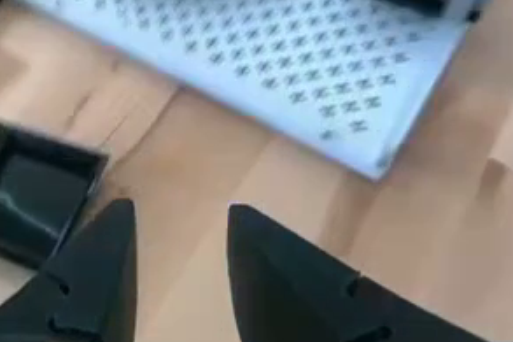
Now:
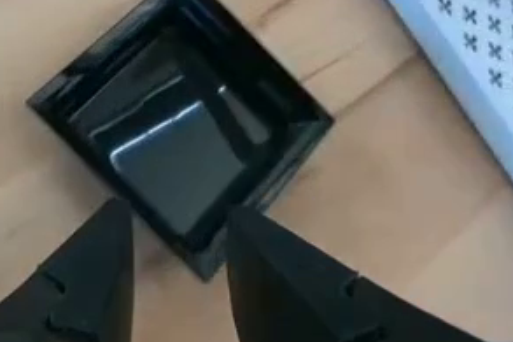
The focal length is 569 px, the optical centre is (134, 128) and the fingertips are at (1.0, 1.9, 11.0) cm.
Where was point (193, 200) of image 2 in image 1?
[55, 242]
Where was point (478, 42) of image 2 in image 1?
[223, 55]
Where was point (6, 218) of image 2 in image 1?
out of view
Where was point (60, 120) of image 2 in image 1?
out of view
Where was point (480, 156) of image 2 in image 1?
[247, 126]
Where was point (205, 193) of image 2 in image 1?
[59, 234]
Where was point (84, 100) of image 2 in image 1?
out of view
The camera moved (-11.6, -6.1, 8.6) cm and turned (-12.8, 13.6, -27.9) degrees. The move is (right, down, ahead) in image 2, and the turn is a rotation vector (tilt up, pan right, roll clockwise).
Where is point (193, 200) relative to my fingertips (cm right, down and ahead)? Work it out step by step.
Same point in image 1: (55, 242)
Lens distortion: small
Corrected for the turn = (55, 242) rotated by (12.8, -13.6, 27.9) degrees = (-100, 34)
Shift in x = -100 - 193 = -293 px
Pixels from centre = -100 - 134 = -234 px
Depth = (focal length * move right - pixels from centre * move ahead) / shift = (569 * (-11.6) - (-234) * 8.6) / (-293) = (-6600.4 - (-2012.4)) / (-293) = -4588 / (-293) = 15.7 cm
Right of the camera = (x - centre x) * depth / focal length = (193 - 134) * 15.7 / 569 = 1.6 cm
Down from the camera = (y - centre y) * depth / focal length = (200 - 128) * 15.7 / 569 = 2.0 cm
Offset = (right, down, depth) - fingertips = (1.6, 2.0, 15.7) - (1.0, 1.9, 11.0) = (0.6, 0.1, 4.7) cm
Is that point where the fingertips would close? no
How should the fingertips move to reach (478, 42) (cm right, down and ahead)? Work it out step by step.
Same point in image 1: (223, 55)
Lens distortion: small
Corrected for the turn = (223, 55) rotated by (12.8, -13.6, 27.9) degrees = (149, -53)
Shift in x = 149 - 478 = -329 px
Pixels from centre = 149 - 134 = 15 px
Depth = (focal length * move right - pixels from centre * move ahead) / shift = (569 * (-11.6) - 15 * 8.6) / (-329) = (-6600.4 - 129) / (-329) = -6729.4 / (-329) = 20.5 cm
Right of the camera = (x - centre x) * depth / focal length = (478 - 134) * 20.5 / 569 = 12.4 cm
Down from the camera = (y - centre y) * depth / focal length = (42 - 128) * 20.5 / 569 = -3.1 cm
Offset = (right, down, depth) - fingertips = (12.4, -3.1, 20.5) - (1.0, 1.9, 11.0) = (11.4, -5.0, 9.5) cm
Is that point where the fingertips would close? no
